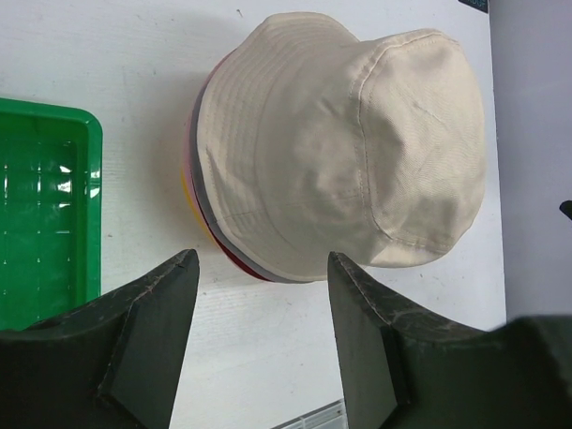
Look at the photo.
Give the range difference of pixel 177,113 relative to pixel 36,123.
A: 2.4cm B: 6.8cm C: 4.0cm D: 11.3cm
D

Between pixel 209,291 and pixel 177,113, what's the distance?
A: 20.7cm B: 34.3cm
A

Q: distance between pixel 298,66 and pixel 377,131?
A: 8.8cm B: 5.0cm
A

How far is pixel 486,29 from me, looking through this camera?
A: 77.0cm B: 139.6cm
A

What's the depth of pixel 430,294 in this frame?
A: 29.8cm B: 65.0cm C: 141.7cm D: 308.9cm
B

